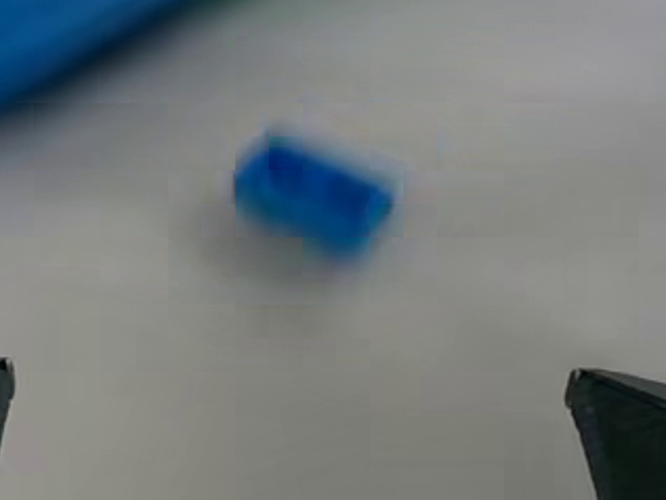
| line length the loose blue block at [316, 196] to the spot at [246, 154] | 2.3 centimeters |
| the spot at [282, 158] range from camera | 17.6 centimeters |
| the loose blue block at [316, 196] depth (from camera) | 16.9 centimeters |
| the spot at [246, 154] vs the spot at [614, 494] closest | The spot at [614, 494] |
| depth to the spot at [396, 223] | 16.9 centimeters |
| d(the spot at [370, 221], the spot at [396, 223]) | 0.6 centimeters |
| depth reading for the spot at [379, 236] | 16.7 centimeters |
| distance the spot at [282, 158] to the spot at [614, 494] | 10.5 centimeters |
